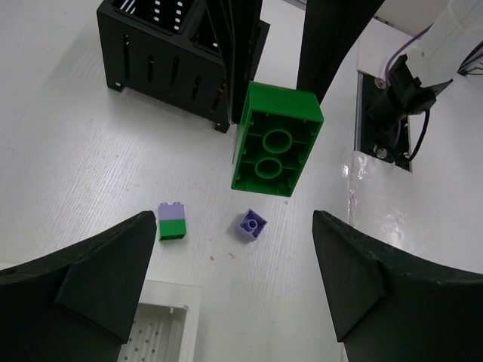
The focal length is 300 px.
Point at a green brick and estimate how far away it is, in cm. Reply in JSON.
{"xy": [282, 120], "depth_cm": 12.6}
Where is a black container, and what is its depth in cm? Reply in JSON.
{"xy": [160, 47], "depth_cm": 34.2}
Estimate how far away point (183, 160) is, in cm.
42.9
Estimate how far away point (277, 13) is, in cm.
61.2
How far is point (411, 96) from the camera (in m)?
0.469
